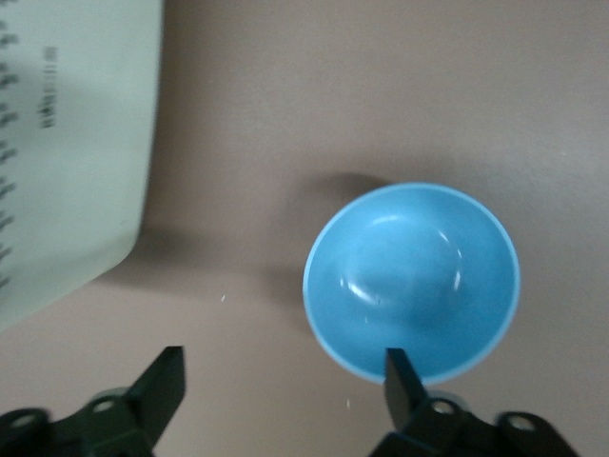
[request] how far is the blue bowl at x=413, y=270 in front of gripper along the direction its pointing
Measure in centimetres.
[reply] Estimated 11.3 cm.
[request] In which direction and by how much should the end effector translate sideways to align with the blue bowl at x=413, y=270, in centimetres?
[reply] About 8.9 cm right.
